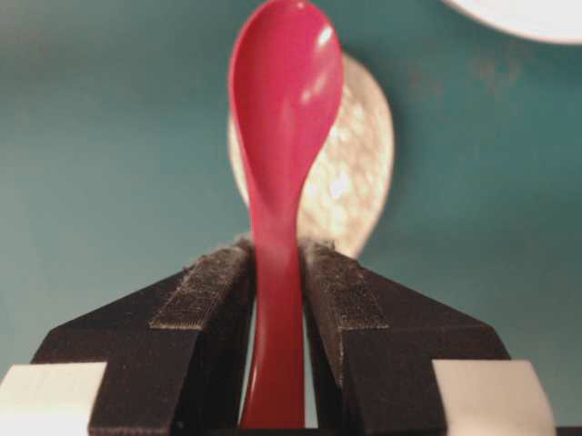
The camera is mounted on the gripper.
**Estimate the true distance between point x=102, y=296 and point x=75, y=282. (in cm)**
Around 1.3 cm.

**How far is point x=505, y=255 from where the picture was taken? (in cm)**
Close to 28.7 cm.

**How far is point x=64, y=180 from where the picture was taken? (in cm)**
Approximately 23.8 cm.

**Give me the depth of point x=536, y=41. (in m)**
It's about 0.269 m away.

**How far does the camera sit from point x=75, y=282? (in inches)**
9.7 in, roughly.

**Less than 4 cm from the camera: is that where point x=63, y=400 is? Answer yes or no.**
no

